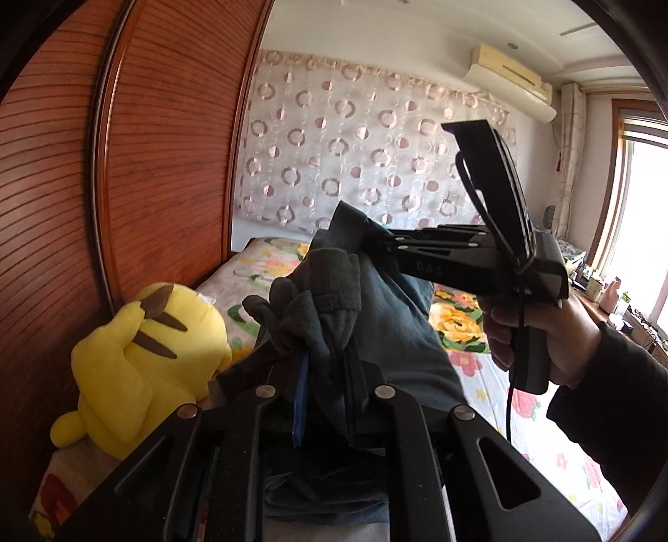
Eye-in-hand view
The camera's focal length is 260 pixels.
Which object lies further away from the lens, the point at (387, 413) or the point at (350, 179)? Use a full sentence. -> Of the point at (387, 413) and the point at (350, 179), the more distant from the viewpoint is the point at (350, 179).
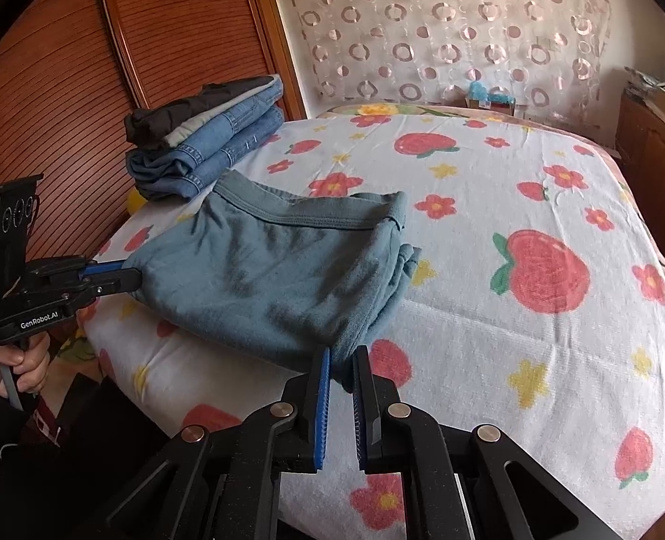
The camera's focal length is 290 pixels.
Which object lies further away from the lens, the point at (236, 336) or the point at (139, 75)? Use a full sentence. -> Of the point at (236, 336) and the point at (139, 75), the more distant from the viewpoint is the point at (139, 75).
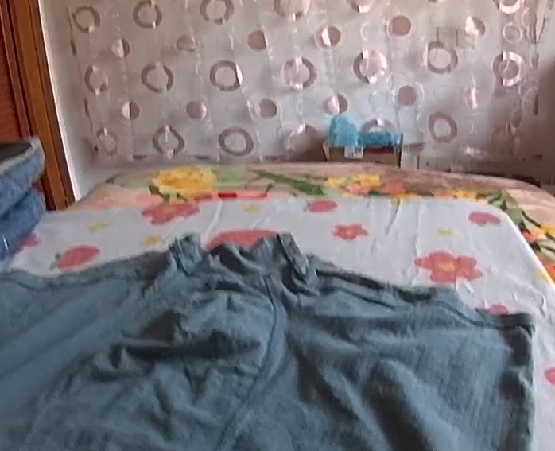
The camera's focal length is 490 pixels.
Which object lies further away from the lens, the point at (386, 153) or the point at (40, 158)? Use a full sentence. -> Of the point at (386, 153) and the point at (40, 158), the more distant from the viewpoint is the point at (386, 153).
